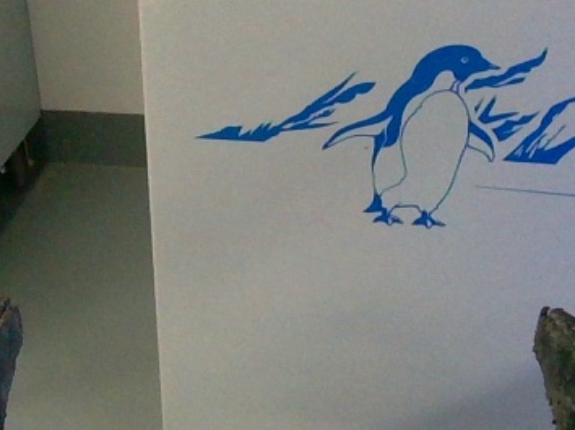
What's the camera's distance to the spot at <574, 169>? 405 mm
What's the camera's distance to the spot at <351, 171>? 418 mm
What's the camera's distance to the spot at <488, 38>? 367 mm
What's the camera's distance to the spot at <478, 120>? 393 mm
What's the camera's distance to the spot at <153, 39>? 382 mm
What's the camera's distance to the spot at <408, 398>? 536 mm
